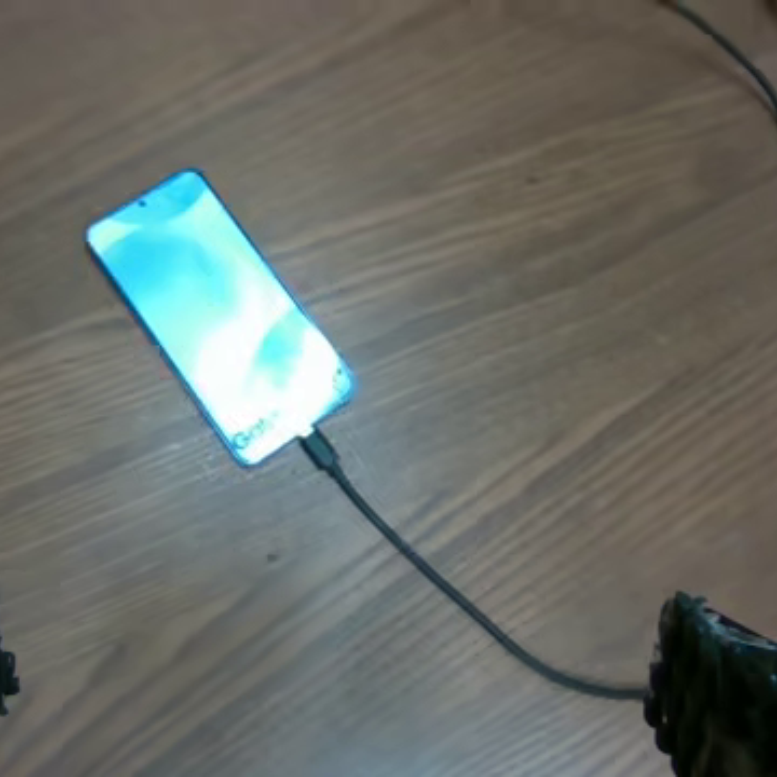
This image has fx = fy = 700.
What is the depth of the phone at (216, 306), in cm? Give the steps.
True size ≈ 15.8 cm
Endpoints: (140, 198), (306, 433)
Size in pixels = √((306 - 140)² + (433 - 198)²) = 288 px
Depth = focal length · true size / size in pixels = 700 · 15.8 / 288 = 38.4 cm
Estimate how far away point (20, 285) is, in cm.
37.6
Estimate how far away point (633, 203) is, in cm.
43.3
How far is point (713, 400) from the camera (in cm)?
41.1
